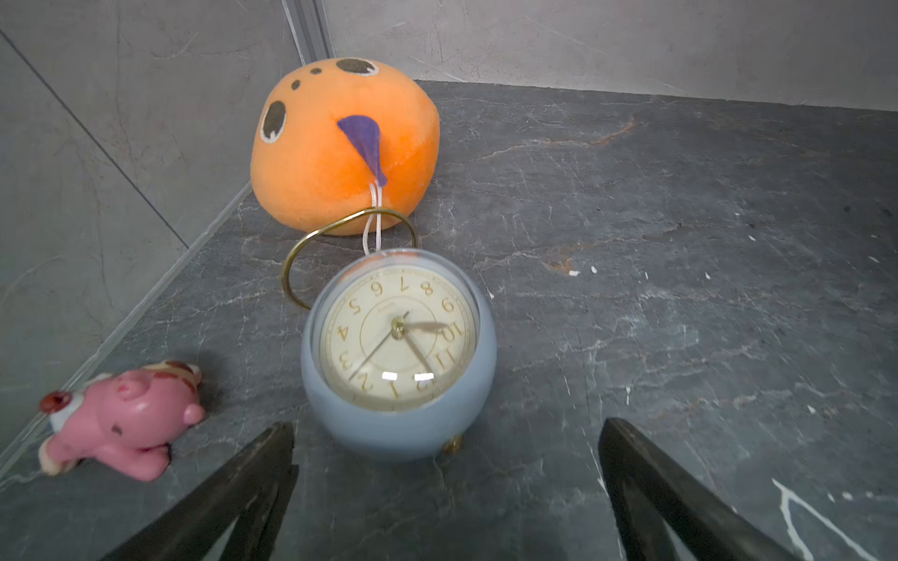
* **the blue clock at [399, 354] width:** 8 centimeters
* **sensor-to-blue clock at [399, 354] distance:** 13 centimeters
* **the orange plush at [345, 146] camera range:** 16 centimeters
